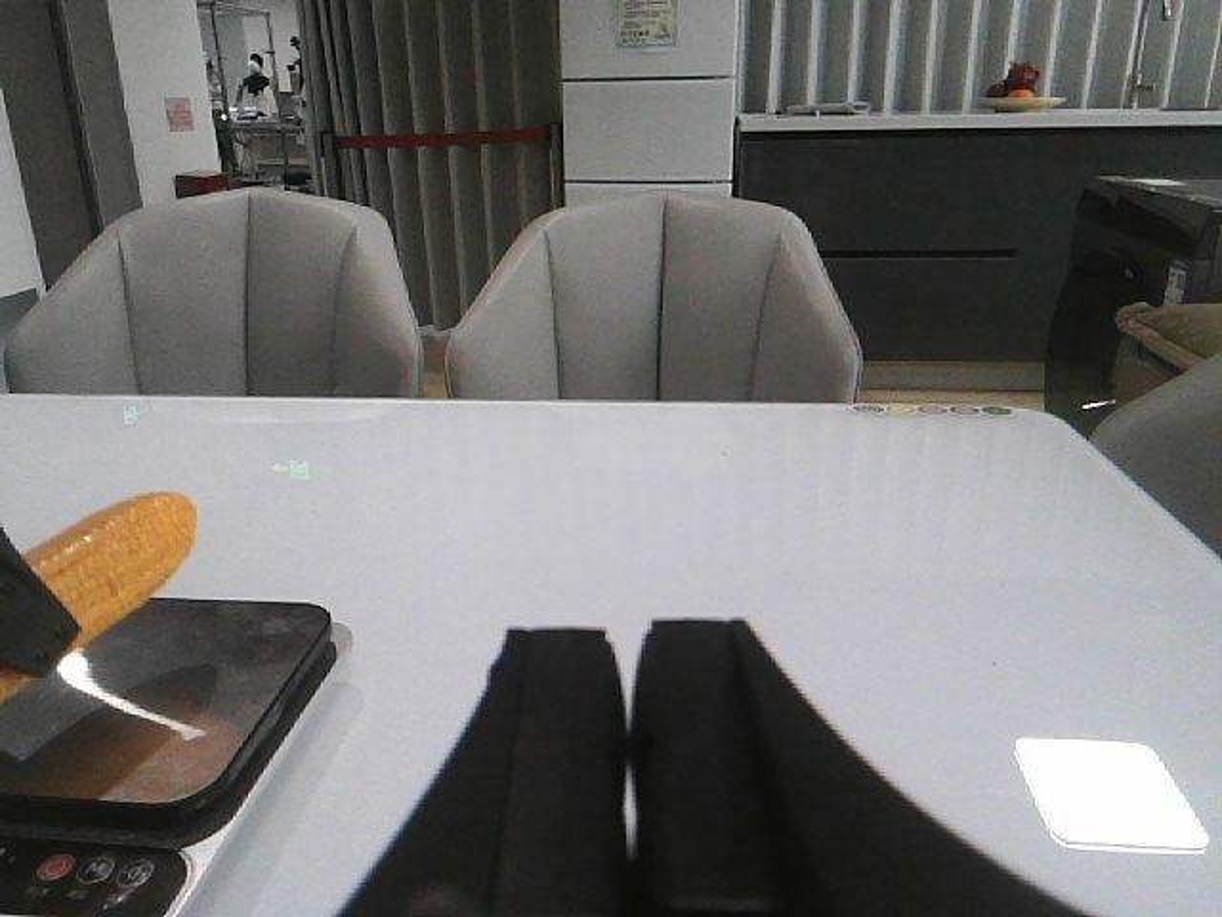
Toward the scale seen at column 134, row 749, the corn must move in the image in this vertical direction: down.
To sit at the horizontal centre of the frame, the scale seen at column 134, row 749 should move right.
